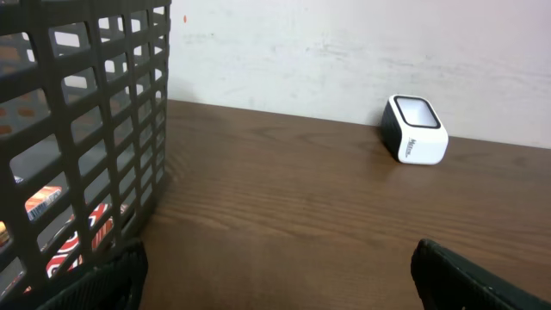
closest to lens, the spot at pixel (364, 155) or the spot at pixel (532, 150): the spot at pixel (364, 155)
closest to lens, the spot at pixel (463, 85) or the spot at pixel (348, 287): the spot at pixel (348, 287)
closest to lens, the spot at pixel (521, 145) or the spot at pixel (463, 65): the spot at pixel (463, 65)
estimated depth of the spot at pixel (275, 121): 22.7 inches
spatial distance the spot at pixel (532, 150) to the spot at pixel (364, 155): 16.9 inches
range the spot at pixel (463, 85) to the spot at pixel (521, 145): 9.0 inches
